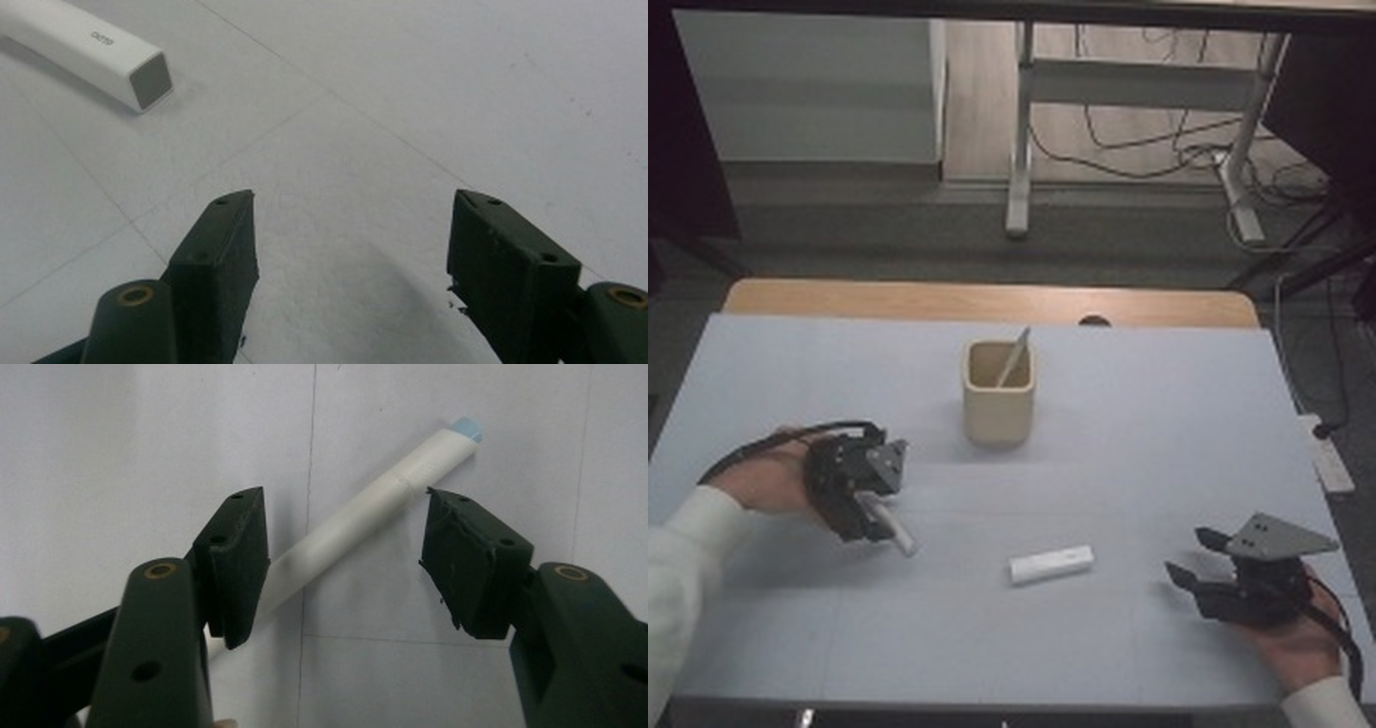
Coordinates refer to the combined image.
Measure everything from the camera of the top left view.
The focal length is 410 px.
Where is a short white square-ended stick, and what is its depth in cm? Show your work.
Pixel: (70, 38)
Edge pixels: (58, 64), (84, 12)
Apparent span = √((84 − 58)² + (64 − 12)²) = 58 px
Real span ≈ 2.3 cm
Distance = focal length × real span / apparent span = 410 × 2.3 / 58 = 16.3 cm
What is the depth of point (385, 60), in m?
0.184
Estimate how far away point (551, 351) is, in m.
0.071
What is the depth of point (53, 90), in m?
0.163
